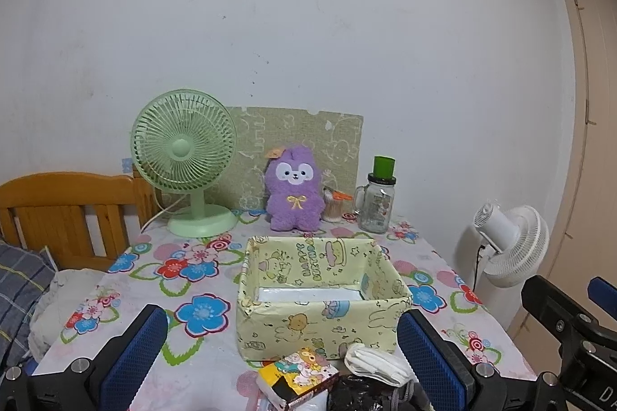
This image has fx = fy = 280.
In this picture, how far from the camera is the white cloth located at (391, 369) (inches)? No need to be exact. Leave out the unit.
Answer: 9
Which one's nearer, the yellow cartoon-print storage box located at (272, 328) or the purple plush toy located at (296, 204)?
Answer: yellow cartoon-print storage box
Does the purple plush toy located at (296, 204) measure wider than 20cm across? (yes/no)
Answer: no
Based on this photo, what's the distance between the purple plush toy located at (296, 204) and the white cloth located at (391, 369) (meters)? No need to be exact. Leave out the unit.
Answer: 0.46
